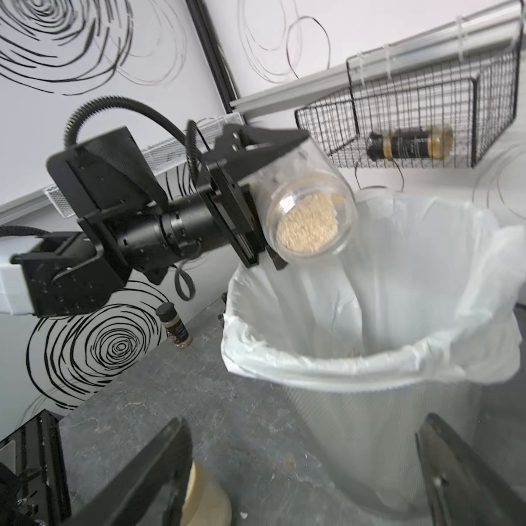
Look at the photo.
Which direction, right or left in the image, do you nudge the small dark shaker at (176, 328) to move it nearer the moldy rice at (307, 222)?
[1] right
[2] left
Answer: 1
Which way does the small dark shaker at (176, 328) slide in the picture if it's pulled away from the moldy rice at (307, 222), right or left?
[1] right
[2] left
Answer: 2
